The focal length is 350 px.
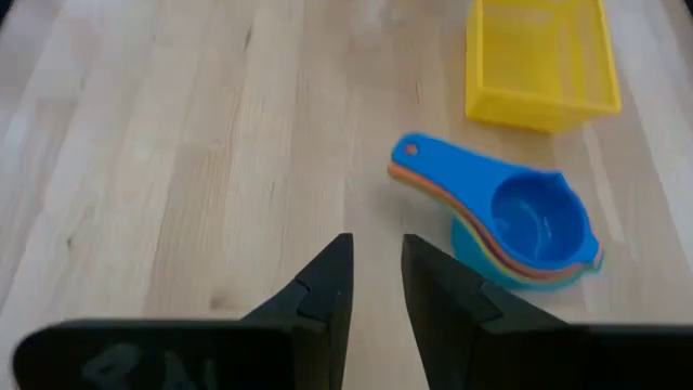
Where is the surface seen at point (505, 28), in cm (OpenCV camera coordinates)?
(16.3, -17.1, 35.8)

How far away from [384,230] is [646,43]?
354mm

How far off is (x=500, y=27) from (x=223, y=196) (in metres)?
0.318

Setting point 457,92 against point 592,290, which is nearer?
point 592,290

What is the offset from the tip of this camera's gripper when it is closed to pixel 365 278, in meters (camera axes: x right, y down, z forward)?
(0.004, 0.042, 0.149)

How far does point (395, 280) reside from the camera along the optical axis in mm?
260

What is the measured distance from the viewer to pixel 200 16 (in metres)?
0.340

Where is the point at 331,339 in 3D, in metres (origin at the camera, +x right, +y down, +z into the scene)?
(-0.003, 0.027, 0.065)

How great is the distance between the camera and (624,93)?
340mm

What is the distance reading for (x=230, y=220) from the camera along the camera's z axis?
0.268 meters

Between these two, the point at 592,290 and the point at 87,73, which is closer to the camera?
the point at 592,290

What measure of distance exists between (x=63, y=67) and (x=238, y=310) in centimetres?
26.9

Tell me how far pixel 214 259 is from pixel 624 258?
12.49 inches

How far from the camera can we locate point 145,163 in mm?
280

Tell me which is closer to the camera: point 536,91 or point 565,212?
point 565,212

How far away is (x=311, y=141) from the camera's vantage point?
0.978ft

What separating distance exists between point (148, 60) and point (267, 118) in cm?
12.7

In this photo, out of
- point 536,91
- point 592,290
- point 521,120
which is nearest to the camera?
point 592,290

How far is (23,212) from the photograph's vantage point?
25.8cm

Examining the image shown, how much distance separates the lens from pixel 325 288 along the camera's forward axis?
0.071 meters

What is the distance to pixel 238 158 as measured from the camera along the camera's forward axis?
287mm

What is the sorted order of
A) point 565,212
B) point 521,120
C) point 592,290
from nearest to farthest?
point 565,212, point 592,290, point 521,120

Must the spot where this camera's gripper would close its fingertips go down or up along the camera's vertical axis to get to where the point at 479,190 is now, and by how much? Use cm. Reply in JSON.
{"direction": "up", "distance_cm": 2.2}

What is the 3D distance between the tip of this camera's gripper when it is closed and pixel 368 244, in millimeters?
161

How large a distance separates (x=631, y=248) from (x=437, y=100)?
0.656 feet

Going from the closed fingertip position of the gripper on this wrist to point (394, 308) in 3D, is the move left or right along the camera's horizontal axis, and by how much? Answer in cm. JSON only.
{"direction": "right", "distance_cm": 2.4}

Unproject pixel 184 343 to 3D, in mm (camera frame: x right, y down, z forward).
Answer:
(-16, 14, 34)
